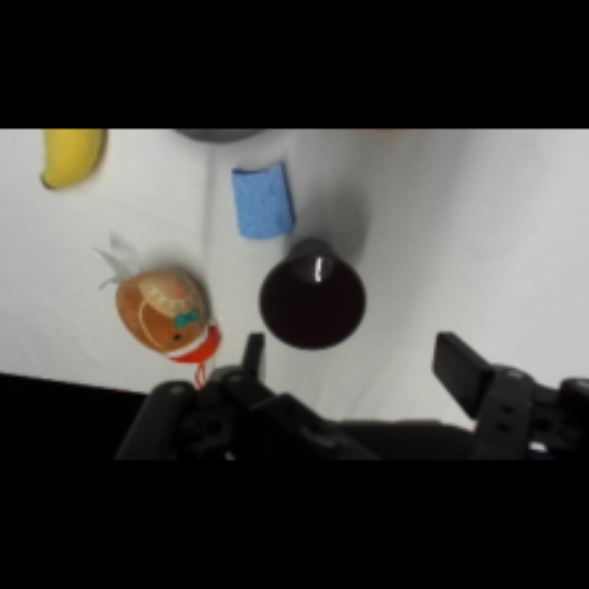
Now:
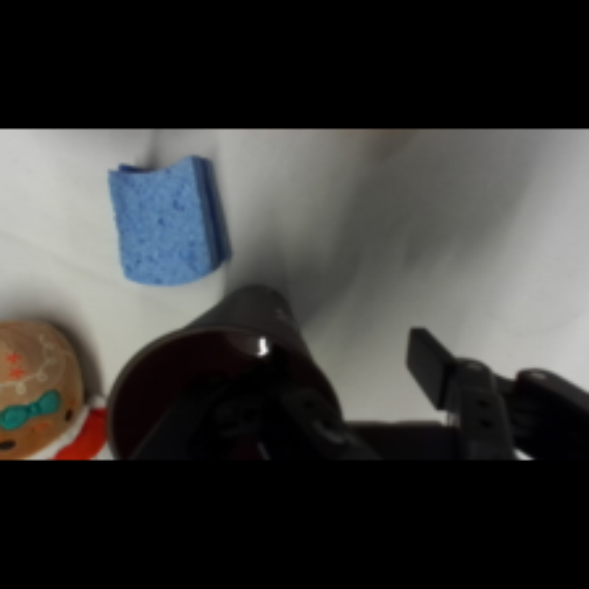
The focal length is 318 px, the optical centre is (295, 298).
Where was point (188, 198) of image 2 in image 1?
[278, 186]
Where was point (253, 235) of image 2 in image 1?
[309, 206]
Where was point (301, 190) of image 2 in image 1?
[338, 176]
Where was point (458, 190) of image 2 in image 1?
[435, 170]
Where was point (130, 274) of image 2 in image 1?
[243, 233]
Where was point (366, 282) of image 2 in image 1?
[380, 232]
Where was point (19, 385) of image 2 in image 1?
[182, 302]
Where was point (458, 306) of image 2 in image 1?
[439, 243]
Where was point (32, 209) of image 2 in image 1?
[172, 199]
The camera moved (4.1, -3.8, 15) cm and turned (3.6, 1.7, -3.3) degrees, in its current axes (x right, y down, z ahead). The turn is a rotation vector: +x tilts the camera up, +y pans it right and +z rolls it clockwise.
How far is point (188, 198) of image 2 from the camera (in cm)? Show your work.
Match in image 1: (278, 186)
Lens distortion: small
With the camera's turn undone = (278, 186) rotated by (-3.6, -1.7, 3.3) degrees = (275, 207)
Parallax in x = 275 − 188 = 87 px
Pixels from centre = 275 − 295 = -20 px
Depth = (focal length × move right − pixels from centre × move ahead) / parallax = (318 × 4.1 − (-20) × 15) / 87 = (1303.8 − (-300)) / 87 = 1603.8 / 87 = 18.4 cm
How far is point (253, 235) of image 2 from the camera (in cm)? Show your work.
Match in image 1: (309, 206)
Lens distortion: small
With the camera's turn undone = (309, 206) rotated by (-3.6, -1.7, 3.3) degrees = (304, 228)
Parallax in x = 304 − 253 = 51 px
Pixels from centre = 304 − 295 = 9 px
Depth = (focal length × move right − pixels from centre × move ahead) / parallax = (318 × 4.1 − 9 × 15) / 51 = (1303.8 − 135) / 51 = 1168.8 / 51 = 22.9 cm
